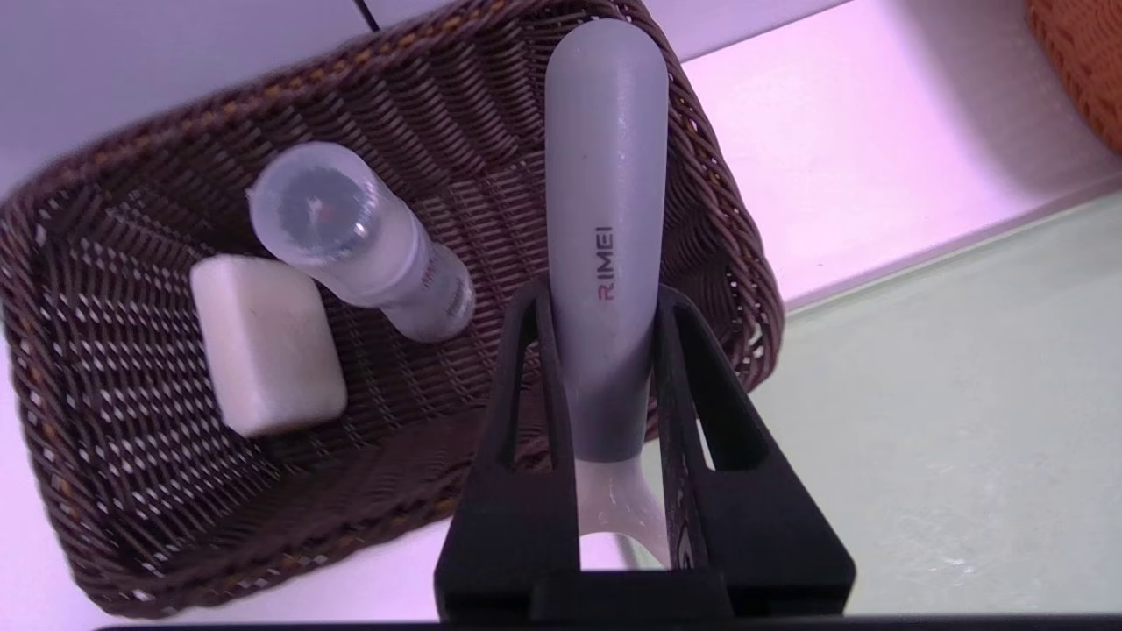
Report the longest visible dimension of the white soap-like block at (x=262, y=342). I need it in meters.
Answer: Approximately 0.089 meters.
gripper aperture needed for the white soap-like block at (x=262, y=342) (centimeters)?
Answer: 6.3 centimeters or so.
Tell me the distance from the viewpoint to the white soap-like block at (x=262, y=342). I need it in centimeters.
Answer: About 26.8 centimeters from the camera.
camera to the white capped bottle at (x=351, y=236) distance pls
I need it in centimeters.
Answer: 16.6 centimeters from the camera.
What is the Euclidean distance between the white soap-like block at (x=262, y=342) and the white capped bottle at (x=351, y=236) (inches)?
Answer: About 5.3 inches apart.
